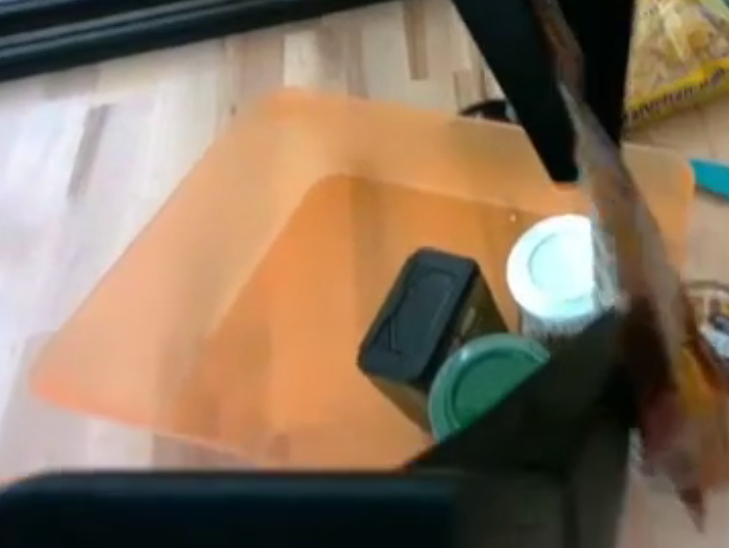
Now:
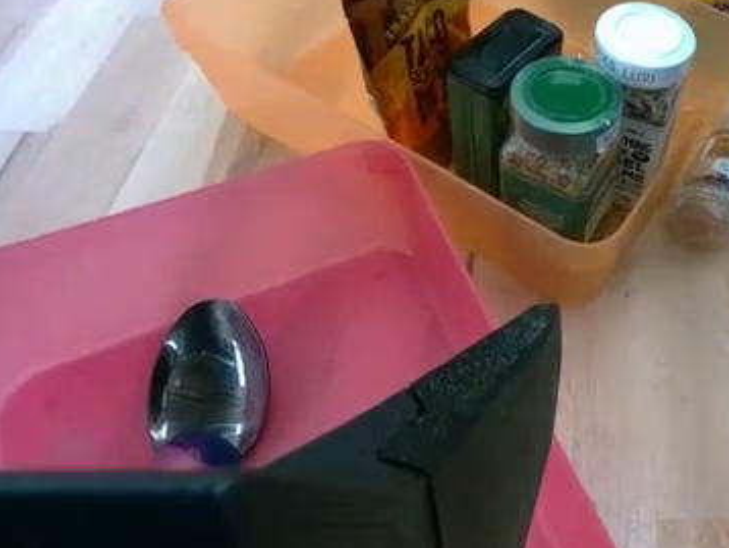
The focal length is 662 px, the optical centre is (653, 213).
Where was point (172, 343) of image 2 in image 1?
out of view
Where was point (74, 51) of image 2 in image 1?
out of view
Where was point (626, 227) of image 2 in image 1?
hidden
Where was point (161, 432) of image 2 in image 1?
out of view
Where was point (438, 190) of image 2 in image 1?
hidden
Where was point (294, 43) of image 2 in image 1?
[206, 314]
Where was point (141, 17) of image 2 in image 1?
[34, 339]
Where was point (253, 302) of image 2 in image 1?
out of view
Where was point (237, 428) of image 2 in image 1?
out of view
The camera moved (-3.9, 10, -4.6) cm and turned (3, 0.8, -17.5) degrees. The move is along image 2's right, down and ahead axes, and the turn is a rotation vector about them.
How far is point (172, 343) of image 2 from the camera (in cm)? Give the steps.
Same point in image 1: out of view, so can't triangulate
Depth: about 25.9 cm
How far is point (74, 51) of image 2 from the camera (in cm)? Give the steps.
Same point in image 1: out of view, so can't triangulate
Depth: about 37.2 cm
